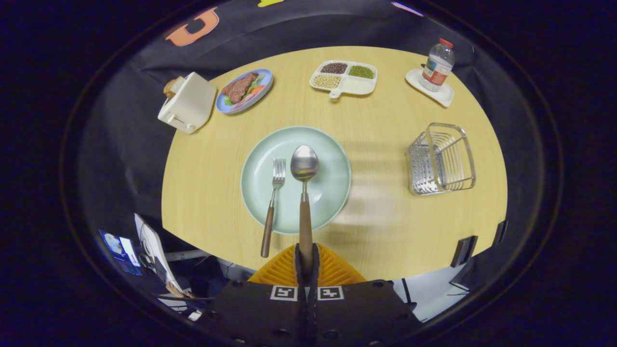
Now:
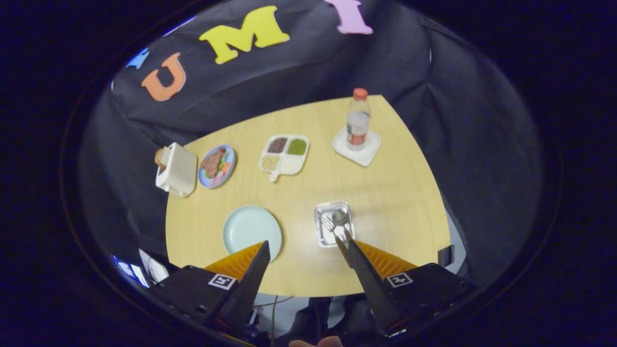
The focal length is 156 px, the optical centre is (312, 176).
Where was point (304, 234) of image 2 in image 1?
[380, 175]
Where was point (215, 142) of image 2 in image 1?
[245, 70]
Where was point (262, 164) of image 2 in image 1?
[316, 82]
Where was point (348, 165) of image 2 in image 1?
[425, 101]
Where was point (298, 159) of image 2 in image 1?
[367, 82]
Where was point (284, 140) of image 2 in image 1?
[343, 64]
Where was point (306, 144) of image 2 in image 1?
[373, 72]
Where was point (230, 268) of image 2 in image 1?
on the gripper
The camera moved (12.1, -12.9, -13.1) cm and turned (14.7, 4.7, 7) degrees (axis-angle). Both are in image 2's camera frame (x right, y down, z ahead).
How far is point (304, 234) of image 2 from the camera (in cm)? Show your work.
In image 1: (380, 175)
Lens distortion: too large to triangulate
Depth by eye ≈ 38.7 cm
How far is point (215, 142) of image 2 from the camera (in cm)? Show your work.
In image 1: (245, 70)
Lens distortion: too large to triangulate
Depth by eye ≈ 65.0 cm
